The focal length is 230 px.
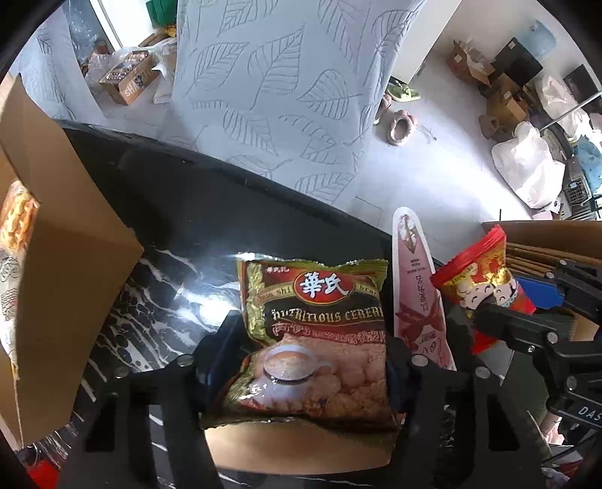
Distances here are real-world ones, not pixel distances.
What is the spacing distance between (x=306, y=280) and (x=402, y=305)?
66 millimetres

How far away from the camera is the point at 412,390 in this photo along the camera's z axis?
2.46 inches

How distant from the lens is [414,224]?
13.9 centimetres

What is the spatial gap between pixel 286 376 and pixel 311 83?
0.389 m

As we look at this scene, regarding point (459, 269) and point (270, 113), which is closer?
point (459, 269)

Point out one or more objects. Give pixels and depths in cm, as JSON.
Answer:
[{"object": "black marble table", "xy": [162, 278], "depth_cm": 12.4}]

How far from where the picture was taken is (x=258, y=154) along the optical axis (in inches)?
15.79

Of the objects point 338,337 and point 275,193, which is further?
point 275,193

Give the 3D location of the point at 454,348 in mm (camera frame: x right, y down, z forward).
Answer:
(115, 70, 133)

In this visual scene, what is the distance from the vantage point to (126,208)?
0.416 ft

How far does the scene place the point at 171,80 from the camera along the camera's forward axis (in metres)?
0.860

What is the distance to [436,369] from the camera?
6.6 centimetres

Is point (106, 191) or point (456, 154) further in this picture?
point (456, 154)

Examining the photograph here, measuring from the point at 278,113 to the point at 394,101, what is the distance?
3.486 ft

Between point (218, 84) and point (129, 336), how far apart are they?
41.2 centimetres

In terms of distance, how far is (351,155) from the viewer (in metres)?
0.389

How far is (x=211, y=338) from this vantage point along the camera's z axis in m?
0.085

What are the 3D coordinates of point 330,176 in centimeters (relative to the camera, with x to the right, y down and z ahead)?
(5.6, -14.4, 40.8)
